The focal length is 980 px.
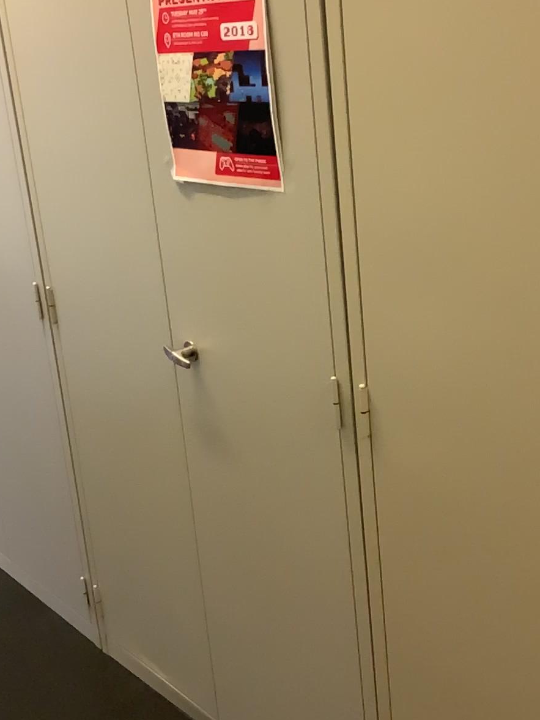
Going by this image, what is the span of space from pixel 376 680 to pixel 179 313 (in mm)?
753

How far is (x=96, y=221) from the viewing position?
2.04 meters

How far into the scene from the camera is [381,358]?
1.51 metres

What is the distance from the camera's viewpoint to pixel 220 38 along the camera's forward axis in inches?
61.0

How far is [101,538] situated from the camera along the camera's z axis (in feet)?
8.06

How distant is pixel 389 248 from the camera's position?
1420mm

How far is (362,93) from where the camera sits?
1.36m

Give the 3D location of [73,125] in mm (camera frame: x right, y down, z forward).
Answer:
(-408, -487, 1993)

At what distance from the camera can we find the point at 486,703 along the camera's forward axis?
5.14 feet

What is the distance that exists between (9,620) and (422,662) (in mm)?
1503

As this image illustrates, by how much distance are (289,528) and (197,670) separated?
0.61m

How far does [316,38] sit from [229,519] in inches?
39.3

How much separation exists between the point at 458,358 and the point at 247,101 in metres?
0.54

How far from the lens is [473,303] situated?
1339 mm

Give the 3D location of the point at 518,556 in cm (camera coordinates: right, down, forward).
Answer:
(35, 28, 142)

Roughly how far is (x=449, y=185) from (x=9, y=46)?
48.8 inches

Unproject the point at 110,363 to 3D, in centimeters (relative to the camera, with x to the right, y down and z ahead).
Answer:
(-35, 1, 217)

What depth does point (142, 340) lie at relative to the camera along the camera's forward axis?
6.69ft
